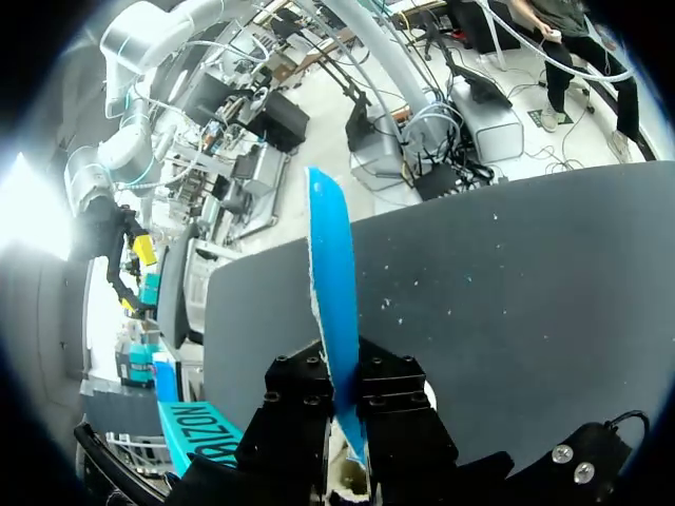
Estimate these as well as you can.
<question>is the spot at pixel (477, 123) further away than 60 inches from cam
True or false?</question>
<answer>false</answer>
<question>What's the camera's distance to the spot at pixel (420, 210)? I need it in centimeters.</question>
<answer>22.7 centimeters</answer>
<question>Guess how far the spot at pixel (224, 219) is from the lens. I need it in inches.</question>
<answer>103.8 inches</answer>
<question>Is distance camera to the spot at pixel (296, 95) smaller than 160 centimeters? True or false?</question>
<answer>false</answer>
